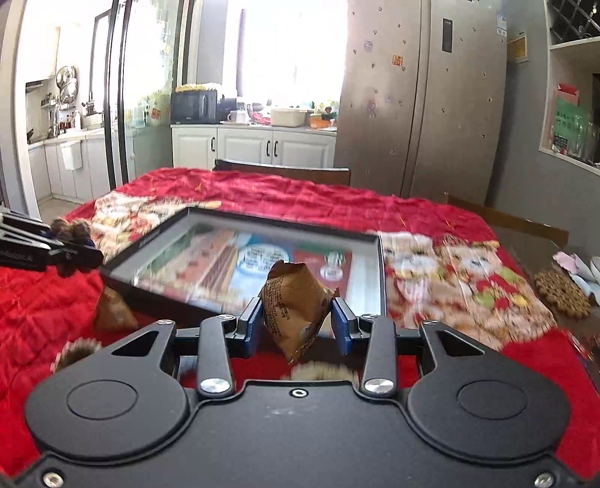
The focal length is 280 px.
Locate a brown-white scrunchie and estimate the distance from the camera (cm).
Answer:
(77, 351), 19.4 cm

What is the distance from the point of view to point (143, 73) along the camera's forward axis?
1711mm

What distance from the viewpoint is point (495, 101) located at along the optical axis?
1.106 metres

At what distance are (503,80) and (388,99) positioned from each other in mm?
706

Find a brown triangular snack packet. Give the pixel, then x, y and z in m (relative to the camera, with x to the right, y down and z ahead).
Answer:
(294, 300), at (-0.001, 0.030, 0.125)

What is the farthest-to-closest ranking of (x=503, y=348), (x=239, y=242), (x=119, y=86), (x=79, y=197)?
(x=79, y=197), (x=119, y=86), (x=239, y=242), (x=503, y=348)

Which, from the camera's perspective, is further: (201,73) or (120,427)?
(201,73)

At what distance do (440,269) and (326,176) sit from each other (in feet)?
1.730

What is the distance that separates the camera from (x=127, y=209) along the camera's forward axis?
0.520 m

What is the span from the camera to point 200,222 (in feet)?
1.497

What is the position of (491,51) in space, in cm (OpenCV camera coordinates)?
(104.9, -99.6, 98.5)

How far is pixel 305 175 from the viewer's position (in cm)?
88.0

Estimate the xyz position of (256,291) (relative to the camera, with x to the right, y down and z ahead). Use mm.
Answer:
(-49, 66, 325)

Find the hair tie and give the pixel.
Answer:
(69, 229)

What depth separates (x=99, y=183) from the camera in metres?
2.239

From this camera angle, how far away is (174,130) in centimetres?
204.7

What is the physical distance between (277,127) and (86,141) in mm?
2017

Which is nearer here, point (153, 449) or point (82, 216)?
point (153, 449)

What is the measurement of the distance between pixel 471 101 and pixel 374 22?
2.172ft

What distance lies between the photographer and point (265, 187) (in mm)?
664
